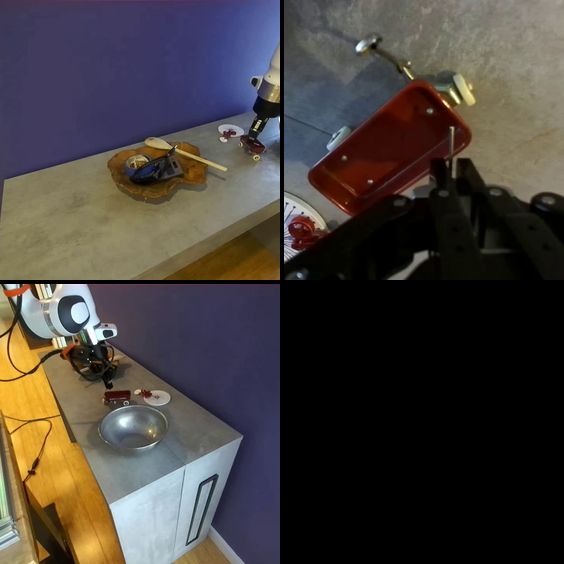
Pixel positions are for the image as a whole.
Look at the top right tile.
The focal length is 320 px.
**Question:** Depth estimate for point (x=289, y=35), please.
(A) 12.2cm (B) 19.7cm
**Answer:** B

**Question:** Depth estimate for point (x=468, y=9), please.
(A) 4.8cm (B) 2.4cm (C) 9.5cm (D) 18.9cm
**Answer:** D

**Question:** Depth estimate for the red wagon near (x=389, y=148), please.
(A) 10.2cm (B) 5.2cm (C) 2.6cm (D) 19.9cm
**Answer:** D

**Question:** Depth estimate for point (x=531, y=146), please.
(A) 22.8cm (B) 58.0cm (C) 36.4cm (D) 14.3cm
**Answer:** A

